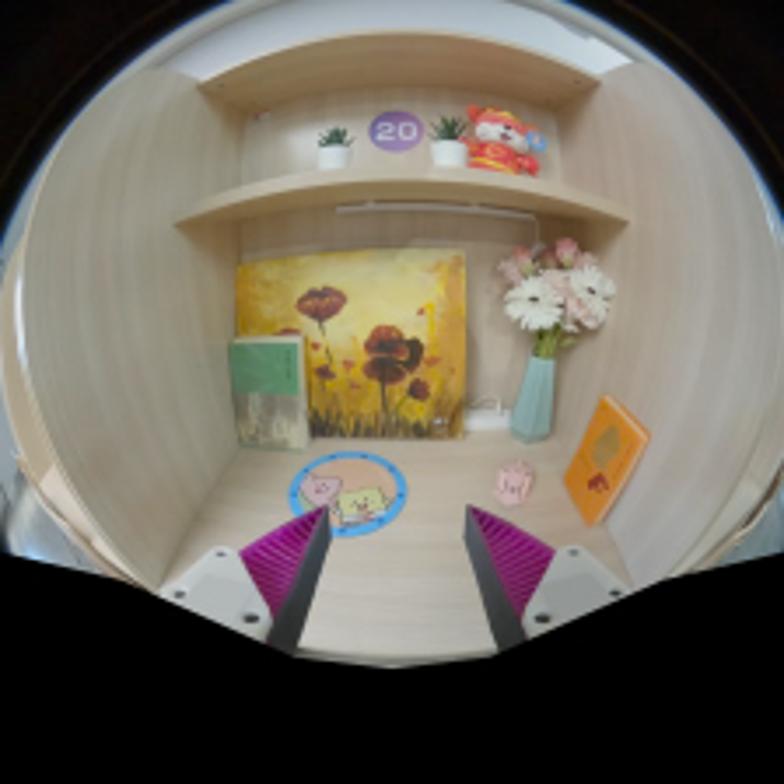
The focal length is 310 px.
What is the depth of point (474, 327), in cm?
66.6
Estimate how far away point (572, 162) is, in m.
0.422
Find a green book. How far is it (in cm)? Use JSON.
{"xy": [267, 372], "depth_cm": 59.8}
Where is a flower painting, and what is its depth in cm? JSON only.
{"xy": [383, 330], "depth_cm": 60.3}
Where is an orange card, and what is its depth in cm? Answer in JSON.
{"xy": [614, 446], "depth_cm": 38.0}
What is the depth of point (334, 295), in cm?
58.9
